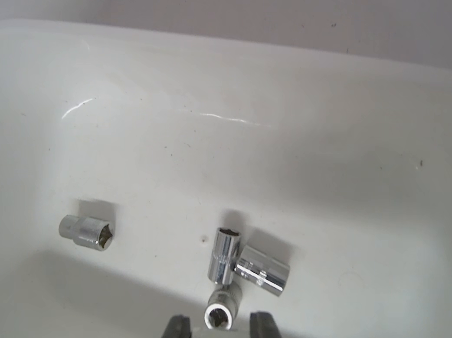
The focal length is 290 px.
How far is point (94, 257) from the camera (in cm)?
18.1
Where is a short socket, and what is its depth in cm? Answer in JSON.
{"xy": [225, 247], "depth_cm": 15.1}
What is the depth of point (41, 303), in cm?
18.1
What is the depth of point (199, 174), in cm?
16.4
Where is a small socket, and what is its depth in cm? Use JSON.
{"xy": [89, 230], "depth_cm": 16.9}
